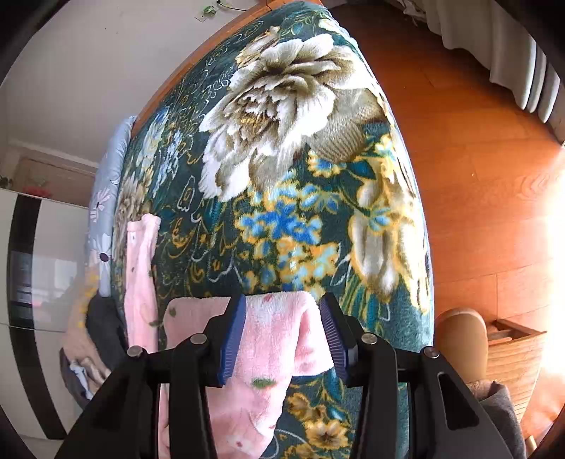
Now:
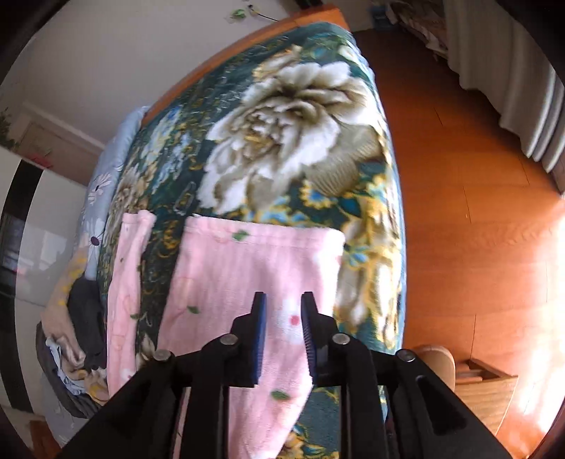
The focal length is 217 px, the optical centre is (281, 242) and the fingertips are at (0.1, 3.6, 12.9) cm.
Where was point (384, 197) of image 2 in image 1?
[395, 156]
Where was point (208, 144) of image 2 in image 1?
[202, 136]
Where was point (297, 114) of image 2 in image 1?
[289, 89]
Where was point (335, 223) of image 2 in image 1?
[349, 189]
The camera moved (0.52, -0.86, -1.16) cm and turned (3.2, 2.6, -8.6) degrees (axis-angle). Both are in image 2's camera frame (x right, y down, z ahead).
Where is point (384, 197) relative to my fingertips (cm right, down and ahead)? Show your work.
Same point in image 1: (395, 156)
Lens distortion: too large to triangulate
Depth by eye ~ 16.1 cm
Right of the camera ~ 8.5 cm
Down from the camera ~ -3.7 cm
From the fingertips = (right, down, depth) - fingertips = (8.5, -3.7, 16.1) - (0.1, 3.6, 12.9) = (8.4, -7.3, 3.2) cm
Between the fingers? no
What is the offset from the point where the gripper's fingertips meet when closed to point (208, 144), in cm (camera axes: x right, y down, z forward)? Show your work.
Same point in image 1: (202, 136)
Lens distortion: too large to triangulate
Depth by eye ~ 28.5 cm
Right of the camera ~ -10.9 cm
Down from the camera ~ -14.5 cm
From the fingertips = (right, down, depth) - fingertips = (-10.9, -14.5, 28.5) - (0.1, 3.6, 12.9) = (-11.0, -18.1, 15.6) cm
Between the fingers? no
